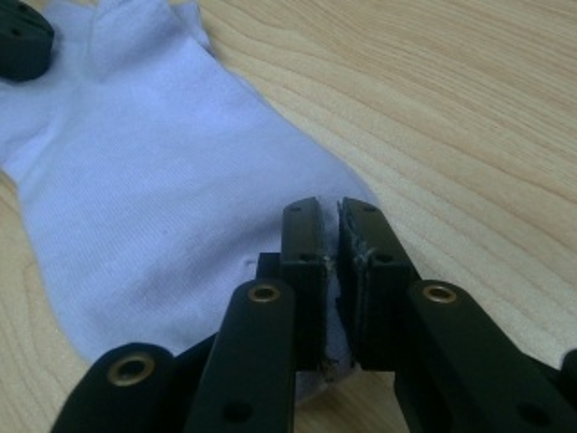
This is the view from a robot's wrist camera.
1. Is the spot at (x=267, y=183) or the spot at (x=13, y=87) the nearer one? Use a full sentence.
Measured from the camera, the closer of the spot at (x=267, y=183) and the spot at (x=13, y=87) is the spot at (x=267, y=183).
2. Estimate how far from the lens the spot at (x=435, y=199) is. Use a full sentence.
The estimated depth of the spot at (x=435, y=199) from the camera is 0.121 m.
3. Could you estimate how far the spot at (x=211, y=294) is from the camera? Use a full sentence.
Along the camera's viewing axis, the spot at (x=211, y=294) is 0.096 m out.
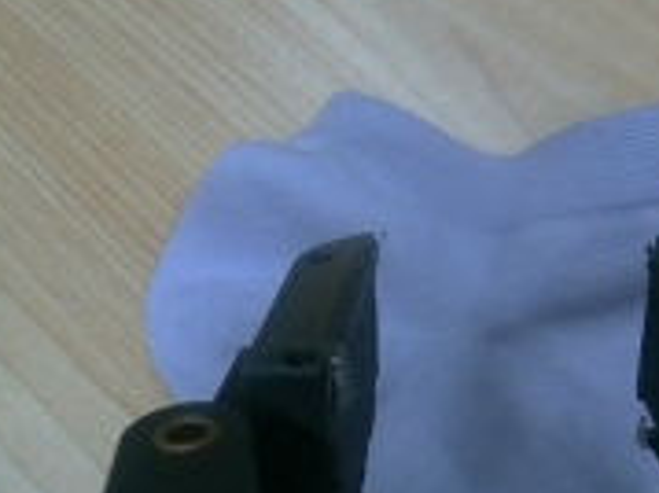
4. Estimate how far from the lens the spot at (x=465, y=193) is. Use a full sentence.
The estimated depth of the spot at (x=465, y=193) from the camera is 0.152 m.
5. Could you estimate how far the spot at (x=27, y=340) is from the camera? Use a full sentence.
Along the camera's viewing axis, the spot at (x=27, y=340) is 0.154 m out.
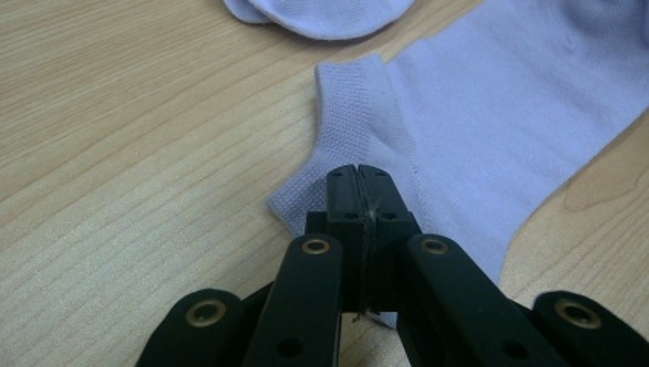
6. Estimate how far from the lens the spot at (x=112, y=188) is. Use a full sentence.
The estimated depth of the spot at (x=112, y=188) from the camera is 0.110 m.
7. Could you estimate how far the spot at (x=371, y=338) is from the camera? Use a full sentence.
Along the camera's viewing axis, the spot at (x=371, y=338) is 0.097 m out.
